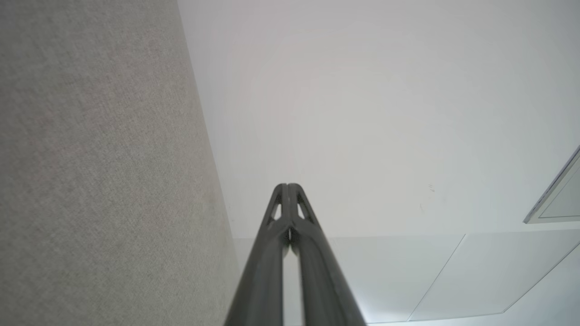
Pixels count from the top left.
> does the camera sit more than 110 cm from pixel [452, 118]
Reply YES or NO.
NO
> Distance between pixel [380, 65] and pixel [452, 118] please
23.5 cm
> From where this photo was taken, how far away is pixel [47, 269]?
12.4 cm
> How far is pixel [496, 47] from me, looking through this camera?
44.5 cm
